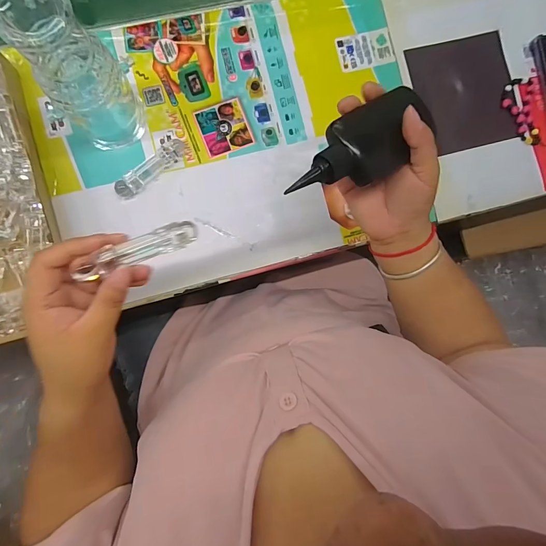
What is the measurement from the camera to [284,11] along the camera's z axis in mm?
441

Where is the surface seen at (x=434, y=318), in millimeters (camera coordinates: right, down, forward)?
(164, 46, 350)

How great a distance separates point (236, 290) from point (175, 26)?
1.170 feet

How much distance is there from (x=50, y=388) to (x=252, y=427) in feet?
0.53

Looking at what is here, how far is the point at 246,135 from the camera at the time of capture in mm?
437

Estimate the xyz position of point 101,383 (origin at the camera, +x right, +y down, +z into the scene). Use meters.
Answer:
(-0.143, 0.092, 0.287)

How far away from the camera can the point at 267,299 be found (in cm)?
49.8

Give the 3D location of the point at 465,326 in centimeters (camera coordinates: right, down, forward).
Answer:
(19.8, 5.5, 35.5)

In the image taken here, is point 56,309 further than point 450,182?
No

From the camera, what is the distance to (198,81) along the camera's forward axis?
0.43 m

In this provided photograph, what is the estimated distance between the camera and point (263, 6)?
43.9 cm

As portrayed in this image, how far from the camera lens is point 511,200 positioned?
0.47 m

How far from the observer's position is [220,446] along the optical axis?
0.888 feet

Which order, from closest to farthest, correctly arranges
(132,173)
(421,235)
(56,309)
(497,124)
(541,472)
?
(541,472) → (56,309) → (421,235) → (132,173) → (497,124)

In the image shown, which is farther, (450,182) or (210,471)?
(450,182)

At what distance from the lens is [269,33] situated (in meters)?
0.44

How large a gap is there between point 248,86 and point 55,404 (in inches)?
15.83

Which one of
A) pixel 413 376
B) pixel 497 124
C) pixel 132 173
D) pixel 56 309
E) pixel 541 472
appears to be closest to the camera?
pixel 541 472

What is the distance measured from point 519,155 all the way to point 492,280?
0.39 metres

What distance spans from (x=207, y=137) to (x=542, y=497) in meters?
0.45

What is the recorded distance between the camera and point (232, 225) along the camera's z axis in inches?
17.40

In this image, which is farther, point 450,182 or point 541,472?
point 450,182

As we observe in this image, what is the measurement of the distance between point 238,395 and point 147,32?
437mm
